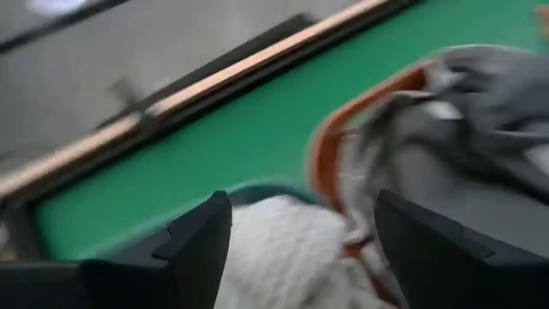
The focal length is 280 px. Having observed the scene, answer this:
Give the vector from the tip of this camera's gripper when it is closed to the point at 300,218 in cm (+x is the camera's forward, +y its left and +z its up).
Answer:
(4.4, -0.3, -1.5)

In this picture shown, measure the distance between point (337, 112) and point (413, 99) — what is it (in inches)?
2.48

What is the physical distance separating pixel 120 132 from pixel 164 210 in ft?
0.320

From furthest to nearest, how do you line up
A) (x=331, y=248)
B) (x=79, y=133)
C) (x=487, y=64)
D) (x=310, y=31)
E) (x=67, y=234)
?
(x=79, y=133) > (x=310, y=31) > (x=67, y=234) > (x=487, y=64) > (x=331, y=248)

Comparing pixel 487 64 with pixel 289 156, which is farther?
pixel 289 156

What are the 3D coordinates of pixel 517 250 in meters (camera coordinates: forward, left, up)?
(0.062, -0.054, -0.021)

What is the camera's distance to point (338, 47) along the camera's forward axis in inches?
14.41

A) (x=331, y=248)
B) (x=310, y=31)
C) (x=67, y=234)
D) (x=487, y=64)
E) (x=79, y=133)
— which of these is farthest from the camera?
(x=79, y=133)

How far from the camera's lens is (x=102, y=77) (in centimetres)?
135.8

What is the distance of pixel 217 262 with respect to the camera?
8.6 cm

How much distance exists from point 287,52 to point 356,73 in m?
0.091

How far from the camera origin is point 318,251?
0.467 ft

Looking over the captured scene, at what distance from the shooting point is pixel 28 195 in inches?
10.76

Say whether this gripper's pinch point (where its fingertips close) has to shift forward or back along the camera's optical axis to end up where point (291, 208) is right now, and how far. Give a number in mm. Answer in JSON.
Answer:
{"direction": "forward", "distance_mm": 49}

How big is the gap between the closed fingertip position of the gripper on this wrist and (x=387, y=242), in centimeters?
3.3

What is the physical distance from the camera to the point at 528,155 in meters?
0.171

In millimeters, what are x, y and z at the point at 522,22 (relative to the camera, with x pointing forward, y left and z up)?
(399, -356, 195)

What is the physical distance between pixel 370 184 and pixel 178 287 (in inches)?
7.24

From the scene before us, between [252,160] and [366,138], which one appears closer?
[366,138]

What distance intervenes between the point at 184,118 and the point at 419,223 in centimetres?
28.1

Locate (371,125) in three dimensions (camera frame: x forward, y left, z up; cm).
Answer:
(23.2, -7.9, 2.7)

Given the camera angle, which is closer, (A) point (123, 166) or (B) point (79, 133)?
(A) point (123, 166)

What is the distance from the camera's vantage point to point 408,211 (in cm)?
8.4

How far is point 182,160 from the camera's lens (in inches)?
11.96

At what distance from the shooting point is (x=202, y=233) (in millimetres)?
74

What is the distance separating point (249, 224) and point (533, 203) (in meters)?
0.168

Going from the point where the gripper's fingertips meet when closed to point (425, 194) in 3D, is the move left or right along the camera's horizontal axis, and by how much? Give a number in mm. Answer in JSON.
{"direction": "right", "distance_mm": 88}
